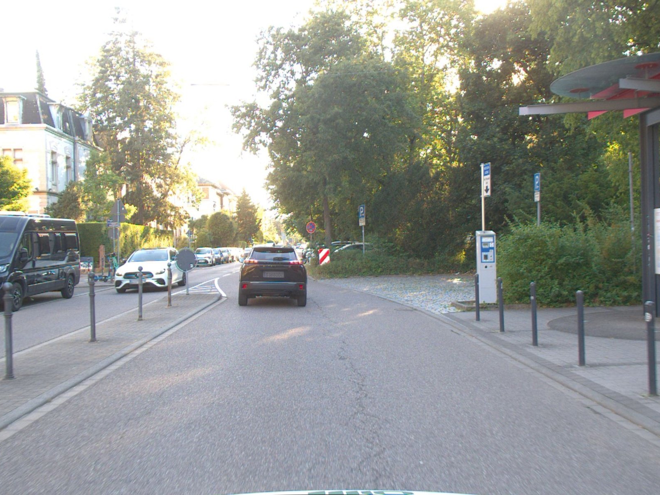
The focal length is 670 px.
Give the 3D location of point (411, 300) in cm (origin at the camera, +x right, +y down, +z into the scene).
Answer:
(236, 146, 1940)

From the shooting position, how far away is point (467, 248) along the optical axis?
34.9 m

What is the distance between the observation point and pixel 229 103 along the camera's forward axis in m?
34.1

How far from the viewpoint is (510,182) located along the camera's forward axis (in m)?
27.2

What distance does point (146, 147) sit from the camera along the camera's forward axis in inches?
2348

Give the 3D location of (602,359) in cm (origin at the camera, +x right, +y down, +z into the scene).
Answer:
(356, 140, 872)

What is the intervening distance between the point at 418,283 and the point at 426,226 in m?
7.87

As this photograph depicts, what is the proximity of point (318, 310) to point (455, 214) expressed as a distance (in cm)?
1715

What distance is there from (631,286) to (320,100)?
19.2 metres

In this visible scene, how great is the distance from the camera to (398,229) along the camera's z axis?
33.6 meters

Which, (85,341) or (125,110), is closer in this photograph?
(85,341)

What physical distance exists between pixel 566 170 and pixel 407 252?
8781 mm

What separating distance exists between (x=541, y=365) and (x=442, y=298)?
415 inches

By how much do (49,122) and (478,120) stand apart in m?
37.0

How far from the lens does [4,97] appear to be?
5142cm

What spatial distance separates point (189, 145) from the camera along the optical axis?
71.2m

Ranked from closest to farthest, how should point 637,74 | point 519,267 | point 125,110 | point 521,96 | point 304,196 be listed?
1. point 637,74
2. point 519,267
3. point 521,96
4. point 304,196
5. point 125,110

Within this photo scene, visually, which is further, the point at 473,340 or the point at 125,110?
the point at 125,110

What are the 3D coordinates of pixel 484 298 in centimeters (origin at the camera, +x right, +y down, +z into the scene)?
(368, 115, 1584)

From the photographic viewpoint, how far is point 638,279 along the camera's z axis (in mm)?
15098

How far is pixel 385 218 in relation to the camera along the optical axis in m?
32.3

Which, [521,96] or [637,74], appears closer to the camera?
[637,74]

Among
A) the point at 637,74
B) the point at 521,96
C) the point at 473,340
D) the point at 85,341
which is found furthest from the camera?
the point at 521,96
